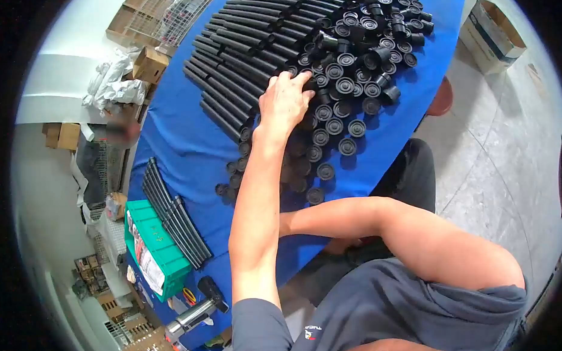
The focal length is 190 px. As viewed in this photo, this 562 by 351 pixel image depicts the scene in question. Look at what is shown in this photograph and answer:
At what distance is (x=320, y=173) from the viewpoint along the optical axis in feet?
1.20

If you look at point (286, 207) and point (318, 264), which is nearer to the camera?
point (286, 207)

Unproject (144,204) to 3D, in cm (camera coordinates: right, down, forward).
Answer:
(-61.5, 12.7, 65.3)

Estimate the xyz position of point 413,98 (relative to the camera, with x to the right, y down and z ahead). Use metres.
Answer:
(0.279, -0.167, 0.291)

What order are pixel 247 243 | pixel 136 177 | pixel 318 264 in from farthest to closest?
pixel 136 177, pixel 318 264, pixel 247 243

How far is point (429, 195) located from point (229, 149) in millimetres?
550

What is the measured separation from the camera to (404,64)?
27.7cm

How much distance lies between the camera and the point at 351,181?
0.37 meters

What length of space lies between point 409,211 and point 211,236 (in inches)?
20.60

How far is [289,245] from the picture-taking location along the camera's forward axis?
1.299 ft

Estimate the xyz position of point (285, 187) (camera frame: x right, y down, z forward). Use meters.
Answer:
(0.011, 0.026, 0.404)

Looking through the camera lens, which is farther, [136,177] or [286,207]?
[136,177]

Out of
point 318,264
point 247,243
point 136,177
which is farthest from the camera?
point 136,177

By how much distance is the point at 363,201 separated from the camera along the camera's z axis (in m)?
0.31

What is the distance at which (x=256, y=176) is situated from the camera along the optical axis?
27.4 centimetres

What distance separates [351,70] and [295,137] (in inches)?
7.55

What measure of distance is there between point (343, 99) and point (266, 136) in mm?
186

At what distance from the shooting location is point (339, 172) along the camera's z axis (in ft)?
1.23

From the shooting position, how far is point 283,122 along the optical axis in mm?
281

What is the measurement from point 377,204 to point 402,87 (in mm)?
254

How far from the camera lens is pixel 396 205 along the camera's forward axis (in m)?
0.27

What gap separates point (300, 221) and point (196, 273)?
516 mm
